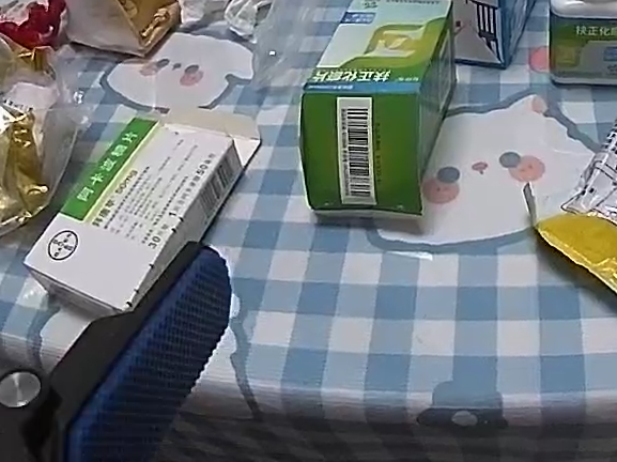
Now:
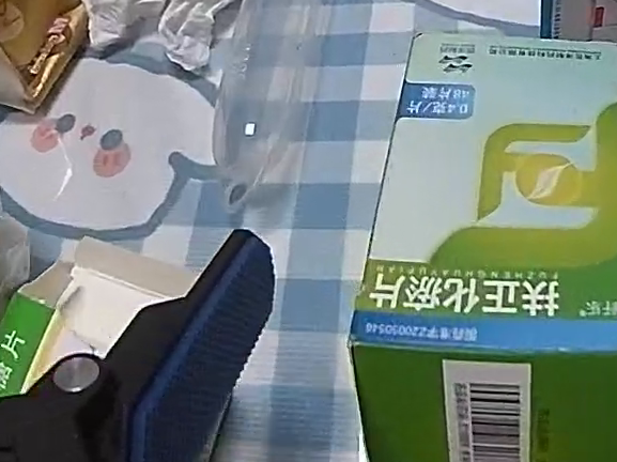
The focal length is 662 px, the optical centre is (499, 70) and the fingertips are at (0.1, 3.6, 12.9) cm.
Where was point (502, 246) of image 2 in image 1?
[371, 62]
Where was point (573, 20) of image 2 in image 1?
out of view
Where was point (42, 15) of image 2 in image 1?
[149, 7]
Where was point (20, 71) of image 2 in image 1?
[137, 33]
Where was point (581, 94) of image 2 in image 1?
[424, 15]
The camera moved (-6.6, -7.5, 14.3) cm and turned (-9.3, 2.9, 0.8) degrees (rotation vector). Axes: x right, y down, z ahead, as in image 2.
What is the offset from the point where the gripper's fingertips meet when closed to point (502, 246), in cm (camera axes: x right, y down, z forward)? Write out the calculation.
In image 1: (371, 62)
Lens distortion: small
Without the rotation = (371, 62) rotated by (9.3, -2.9, -0.8) degrees = (333, -45)
Parallax in y = -45 − 246 = -291 px
Pixels from centre = -45 − 70 = -115 px
Depth = (focal length × move down − pixels from centre × move ahead) / parallax = (662 × (-7.5) − (-115) × 14.3) / (-291) = (-4965 − (-1644.5)) / (-291) = -3320.5 / (-291) = 11.4 cm
Right of the camera = (x − centre x) × depth / focal length = (502 − 499) × 11.4 / 662 = 0.1 cm
Down from the camera = (y − centre y) × depth / focal length = (246 − 70) × 11.4 / 662 = 3.0 cm
From the fingertips = (right, down, depth) − fingertips = (0.1, 3.0, 11.4) − (0.1, 3.6, 12.9) = (0.0, -0.6, -1.5) cm
Between the fingers? yes
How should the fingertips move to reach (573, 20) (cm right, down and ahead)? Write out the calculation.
In image 1: out of view, so can't triangulate
Depth by eye ≈ 16.3 cm
Right of the camera = (x − centre x) × depth / focal length = (573 − 499) × 16.3 / 662 = 1.8 cm
Down from the camera = (y − centre y) × depth / focal length = (20 − 70) × 16.3 / 662 = -1.2 cm
From the fingertips = (right, down, depth) − fingertips = (1.8, -1.2, 16.3) − (0.1, 3.6, 12.9) = (1.7, -4.8, 3.4) cm
Between the fingers? no
